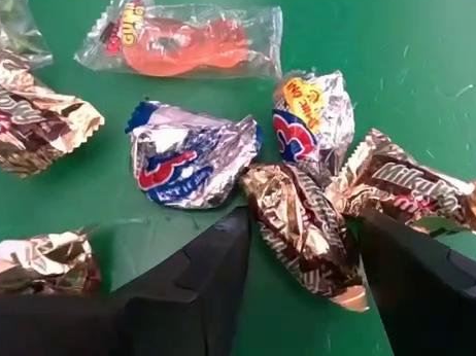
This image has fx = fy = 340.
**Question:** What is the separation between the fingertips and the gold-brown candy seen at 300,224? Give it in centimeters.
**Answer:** 1.7 cm

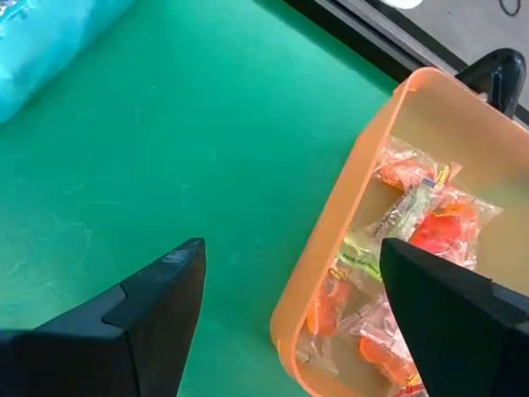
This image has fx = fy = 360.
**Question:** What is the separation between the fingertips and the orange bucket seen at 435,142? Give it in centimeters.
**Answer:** 18.7 cm

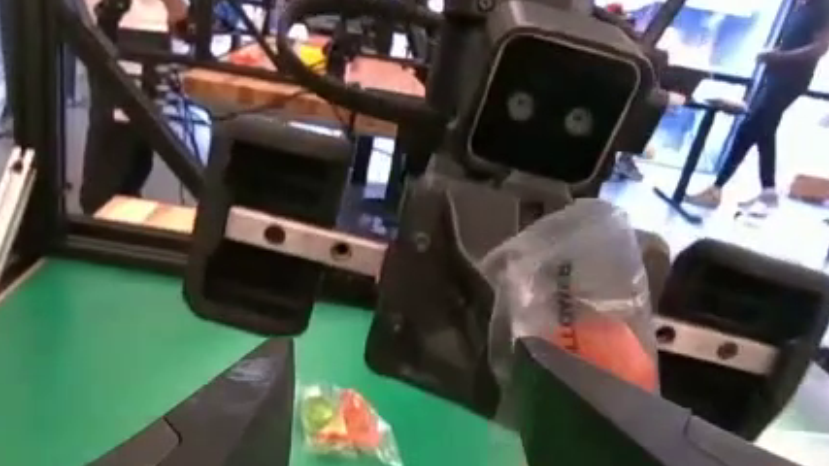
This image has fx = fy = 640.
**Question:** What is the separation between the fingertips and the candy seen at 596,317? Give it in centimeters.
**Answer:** 3.6 cm

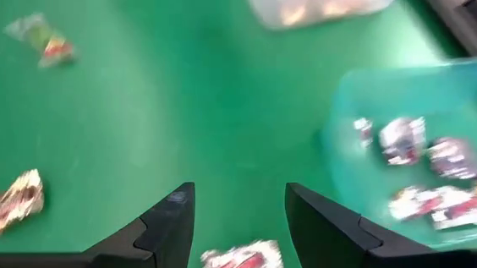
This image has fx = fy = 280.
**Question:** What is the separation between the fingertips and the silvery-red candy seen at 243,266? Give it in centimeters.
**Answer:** 10.5 cm

